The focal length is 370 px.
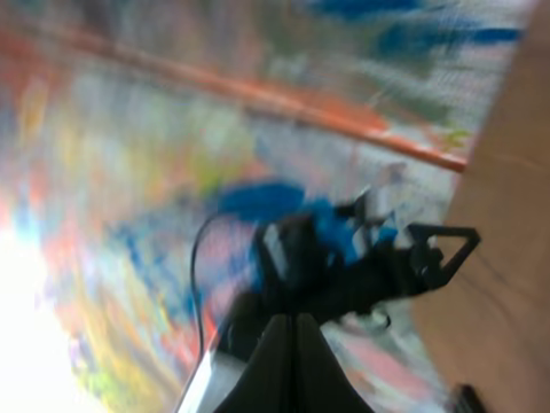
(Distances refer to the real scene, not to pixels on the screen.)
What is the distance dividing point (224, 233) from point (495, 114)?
72.7 cm

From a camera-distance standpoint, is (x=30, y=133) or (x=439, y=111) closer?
(x=439, y=111)

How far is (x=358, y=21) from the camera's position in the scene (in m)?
0.847

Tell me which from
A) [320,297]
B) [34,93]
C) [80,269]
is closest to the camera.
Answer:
[320,297]

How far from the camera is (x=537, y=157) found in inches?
24.52

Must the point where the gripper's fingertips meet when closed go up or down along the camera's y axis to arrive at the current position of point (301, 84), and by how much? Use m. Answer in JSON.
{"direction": "up", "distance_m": 0.332}

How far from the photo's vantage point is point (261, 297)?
15.52 inches

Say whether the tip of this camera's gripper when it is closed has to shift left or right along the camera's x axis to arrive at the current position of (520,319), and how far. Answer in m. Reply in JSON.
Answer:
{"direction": "right", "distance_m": 0.379}

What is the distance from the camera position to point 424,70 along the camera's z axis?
0.861 meters

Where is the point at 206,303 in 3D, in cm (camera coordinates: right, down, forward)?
(-19.8, 28.3, 109.7)

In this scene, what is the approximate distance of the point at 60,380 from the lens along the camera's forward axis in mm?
1245

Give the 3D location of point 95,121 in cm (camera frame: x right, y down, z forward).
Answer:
(-47.9, -22.9, 100.6)

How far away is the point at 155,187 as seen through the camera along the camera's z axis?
1.027m

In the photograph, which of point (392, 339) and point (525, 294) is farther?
point (392, 339)

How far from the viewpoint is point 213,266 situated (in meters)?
1.063

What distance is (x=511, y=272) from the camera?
0.611 metres

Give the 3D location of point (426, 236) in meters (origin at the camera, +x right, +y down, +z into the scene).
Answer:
(0.149, 0.030, 0.359)

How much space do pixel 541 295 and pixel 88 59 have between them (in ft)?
3.612

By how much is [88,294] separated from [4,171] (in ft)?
1.392

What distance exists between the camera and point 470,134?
2.919 feet

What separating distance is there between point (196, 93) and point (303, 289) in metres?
0.716

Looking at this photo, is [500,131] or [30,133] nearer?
[500,131]

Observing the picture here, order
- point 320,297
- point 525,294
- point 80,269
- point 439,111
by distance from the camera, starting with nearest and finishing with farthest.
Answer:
point 320,297
point 525,294
point 439,111
point 80,269

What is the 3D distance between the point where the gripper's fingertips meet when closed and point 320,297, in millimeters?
291

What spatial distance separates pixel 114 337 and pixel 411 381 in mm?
922

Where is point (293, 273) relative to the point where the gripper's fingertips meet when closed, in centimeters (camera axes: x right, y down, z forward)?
(1.6, 3.2, 27.7)

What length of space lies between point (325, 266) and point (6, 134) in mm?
1071
